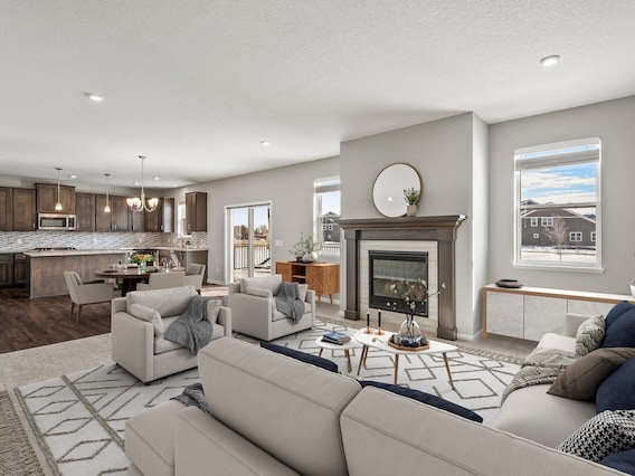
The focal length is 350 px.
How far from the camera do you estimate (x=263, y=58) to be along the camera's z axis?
298 centimetres

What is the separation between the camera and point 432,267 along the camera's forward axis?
4.55 m

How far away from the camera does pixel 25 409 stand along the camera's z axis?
2691mm

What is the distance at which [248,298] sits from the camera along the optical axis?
14.2 feet

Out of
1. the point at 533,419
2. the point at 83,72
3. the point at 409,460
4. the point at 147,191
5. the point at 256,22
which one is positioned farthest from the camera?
the point at 147,191

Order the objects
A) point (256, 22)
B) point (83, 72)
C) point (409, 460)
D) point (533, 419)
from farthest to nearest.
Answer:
1. point (83, 72)
2. point (256, 22)
3. point (533, 419)
4. point (409, 460)

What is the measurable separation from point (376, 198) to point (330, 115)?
1383mm

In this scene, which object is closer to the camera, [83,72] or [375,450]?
[375,450]

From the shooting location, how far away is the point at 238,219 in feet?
29.0

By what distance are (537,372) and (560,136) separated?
3.23 m

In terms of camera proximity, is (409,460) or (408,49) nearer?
(409,460)

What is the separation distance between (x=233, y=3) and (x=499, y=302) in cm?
400

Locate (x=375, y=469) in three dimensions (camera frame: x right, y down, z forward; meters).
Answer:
(0.14, 0.54, 0.82)

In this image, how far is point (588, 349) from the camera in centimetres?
228

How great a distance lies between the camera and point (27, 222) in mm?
8823

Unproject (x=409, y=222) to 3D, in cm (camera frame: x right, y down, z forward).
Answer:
(123, -20, 462)

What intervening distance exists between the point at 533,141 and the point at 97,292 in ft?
20.8

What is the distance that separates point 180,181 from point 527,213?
8395mm

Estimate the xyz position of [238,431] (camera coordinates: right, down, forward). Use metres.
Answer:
(-0.27, 0.66, 1.21)

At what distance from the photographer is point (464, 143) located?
4.25 meters

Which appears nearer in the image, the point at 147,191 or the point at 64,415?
the point at 64,415

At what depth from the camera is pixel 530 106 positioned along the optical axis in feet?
13.0

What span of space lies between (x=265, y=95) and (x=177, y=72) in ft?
2.90
